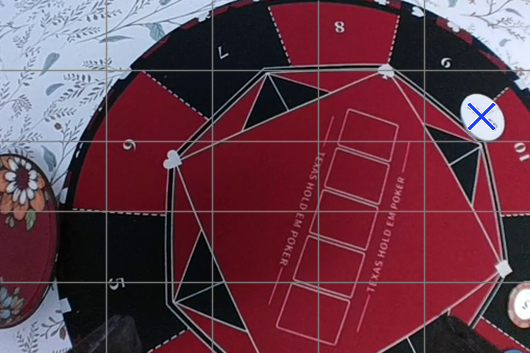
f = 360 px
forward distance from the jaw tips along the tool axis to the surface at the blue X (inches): 8.7
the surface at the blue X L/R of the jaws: right
